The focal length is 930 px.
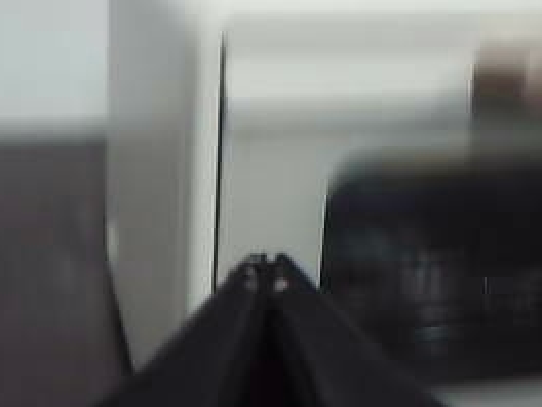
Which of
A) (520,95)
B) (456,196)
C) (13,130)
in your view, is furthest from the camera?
(13,130)

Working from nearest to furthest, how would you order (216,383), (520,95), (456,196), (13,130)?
(216,383) → (520,95) → (456,196) → (13,130)

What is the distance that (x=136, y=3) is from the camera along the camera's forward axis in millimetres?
346

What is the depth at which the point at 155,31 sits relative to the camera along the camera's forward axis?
0.306 meters

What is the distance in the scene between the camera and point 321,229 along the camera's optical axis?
0.281 m

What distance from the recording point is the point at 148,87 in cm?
32.7

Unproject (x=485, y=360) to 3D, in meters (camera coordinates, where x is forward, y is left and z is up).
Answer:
(0.322, -0.072, -0.052)

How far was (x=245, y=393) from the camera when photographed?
104 mm

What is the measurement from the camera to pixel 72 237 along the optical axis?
577 mm

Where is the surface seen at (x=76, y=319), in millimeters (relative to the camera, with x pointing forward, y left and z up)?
(490, 100, -59)

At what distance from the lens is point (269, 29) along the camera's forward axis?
24.7cm

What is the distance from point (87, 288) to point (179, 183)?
0.259 meters

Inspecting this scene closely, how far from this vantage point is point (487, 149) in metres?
0.285

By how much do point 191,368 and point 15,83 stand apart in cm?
68.7

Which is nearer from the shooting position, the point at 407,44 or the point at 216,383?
the point at 216,383

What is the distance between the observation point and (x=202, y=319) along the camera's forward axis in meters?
0.110

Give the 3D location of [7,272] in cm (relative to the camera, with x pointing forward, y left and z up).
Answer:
(53.3, 14.9, -3.8)

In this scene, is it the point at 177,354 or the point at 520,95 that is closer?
the point at 177,354

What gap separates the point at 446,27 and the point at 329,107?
0.041 meters

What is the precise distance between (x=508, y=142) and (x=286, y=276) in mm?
180

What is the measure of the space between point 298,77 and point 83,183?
0.421 meters

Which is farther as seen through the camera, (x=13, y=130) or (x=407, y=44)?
(x=13, y=130)

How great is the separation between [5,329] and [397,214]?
264mm
